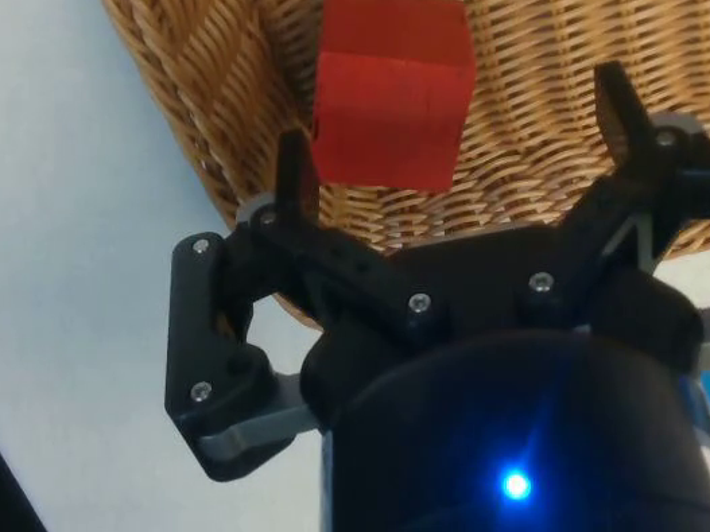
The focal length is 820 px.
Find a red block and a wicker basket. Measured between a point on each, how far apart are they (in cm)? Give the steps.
Red block: pixel (388, 89), depth ≈ 25.6 cm
Wicker basket: pixel (173, 7), depth ≈ 25.5 cm
Gap in the image plane ≈ 7.1 cm
Depth gap = 25.6 - 25.5 = 0.1 cm
Straight-line distance = sqrt(gap in the image plane^2 + depth gap^2) = sqrt(7.1^2 + 0.1^2) = 7.1 cm
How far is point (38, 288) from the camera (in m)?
0.406
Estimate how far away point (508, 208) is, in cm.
32.9
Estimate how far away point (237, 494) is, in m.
0.511
